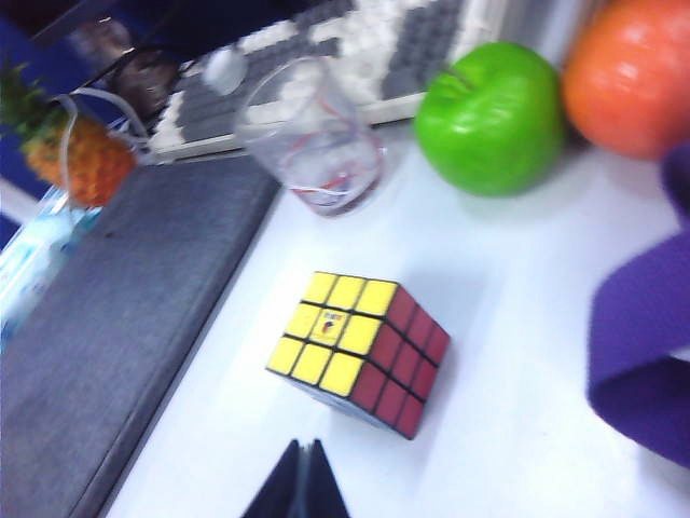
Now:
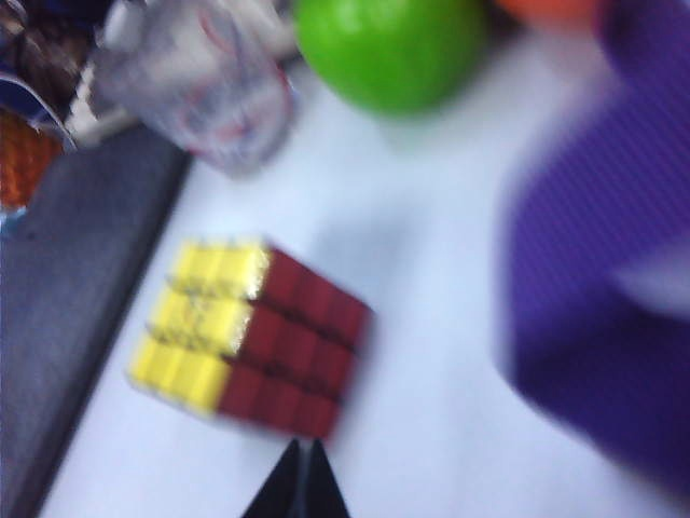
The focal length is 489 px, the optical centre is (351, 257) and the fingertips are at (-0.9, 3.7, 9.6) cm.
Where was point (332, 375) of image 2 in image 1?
[424, 383]
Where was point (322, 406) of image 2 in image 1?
[416, 406]
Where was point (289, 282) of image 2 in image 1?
[406, 310]
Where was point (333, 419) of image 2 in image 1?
[420, 416]
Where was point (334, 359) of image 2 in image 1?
[427, 372]
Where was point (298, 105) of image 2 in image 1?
[384, 165]
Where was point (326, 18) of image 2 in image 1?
[444, 119]
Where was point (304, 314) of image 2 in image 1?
[413, 336]
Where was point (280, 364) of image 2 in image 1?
[395, 370]
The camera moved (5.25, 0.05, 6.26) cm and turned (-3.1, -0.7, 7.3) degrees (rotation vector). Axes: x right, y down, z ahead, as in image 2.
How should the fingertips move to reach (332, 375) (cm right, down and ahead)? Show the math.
In image 1: (424, 383)
Lens distortion: small
With the camera's turn undone = (424, 383) rotated by (3.1, 0.7, -7.3) degrees = (443, 345)
Disparity in x = 443 - 332 = 111 px
Pixels from centre = 443 - 351 = 92 px
Depth = (focal length · move right - pixels from centre · move ahead) / disparity = (489 · 5.25 - 92 · 6.26) / 111 = (2567.25 - 575.92) / 111 = 1991.33 / 111 = 17.9 cm
Right of the camera = (x - centre x) · depth / focal length = (332 - 351) · 17.9 / 489 = -0.7 cm
Down from the camera = (y - centre y) · depth / focal length = (375 - 257) · 17.9 / 489 = 4.3 cm
Offset = (right, down, depth) - fingertips = (-0.7, 4.3, 17.9) - (-0.9, 3.7, 9.6) = (0.2, 0.6, 8.3) cm
Between the fingers? no
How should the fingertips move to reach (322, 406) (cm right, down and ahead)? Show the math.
In image 1: (416, 406)
Lens distortion: small
With the camera's turn undone = (416, 406) rotated by (3.1, 0.7, -7.3) degrees = (438, 368)
Disparity in x = 438 - 322 = 116 px
Pixels from centre = 438 - 351 = 87 px
Depth = (focal length · move right - pixels from centre · move ahead) / disparity = (489 · 5.25 - 87 · 6.26) / 116 = (2567.25 - 544.62) / 116 = 2022.63 / 116 = 17.4 cm
Right of the camera = (x - centre x) · depth / focal length = (322 - 351) · 17.4 / 489 = -1.0 cm
Down from the camera = (y - centre y) · depth / focal length = (406 - 257) · 17.4 / 489 = 5.3 cm
Offset = (right, down, depth) - fingertips = (-1.0, 5.3, 17.4) - (-0.9, 3.7, 9.6) = (-0.1, 1.6, 7.8) cm
Between the fingers? no
